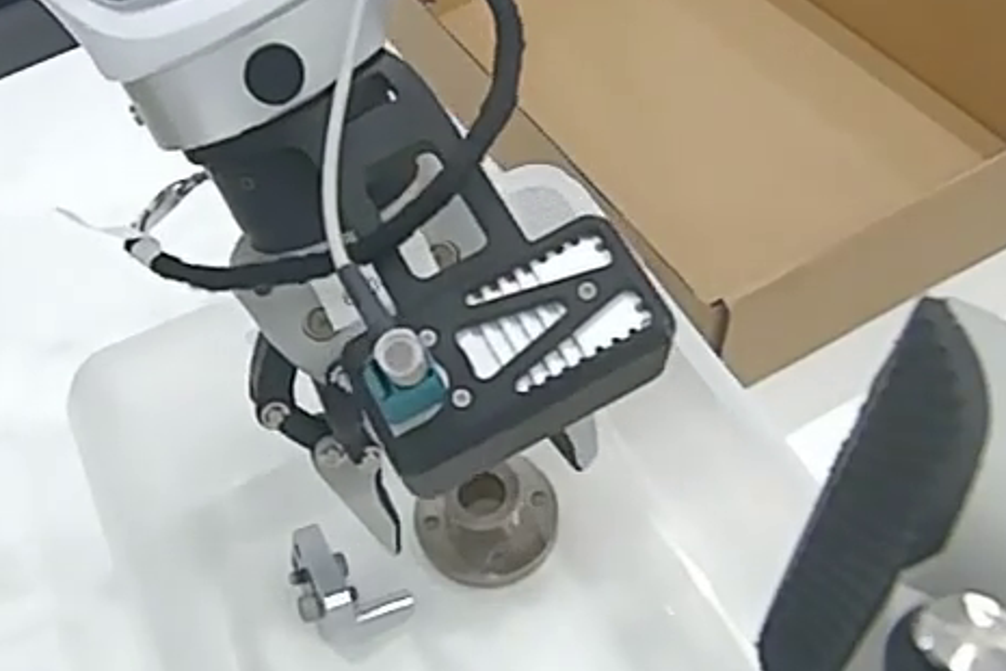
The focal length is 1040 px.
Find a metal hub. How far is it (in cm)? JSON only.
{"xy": [490, 533], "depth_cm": 37.6}
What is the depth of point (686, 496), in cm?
38.8
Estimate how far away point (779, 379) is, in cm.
41.2
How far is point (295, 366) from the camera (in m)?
0.33
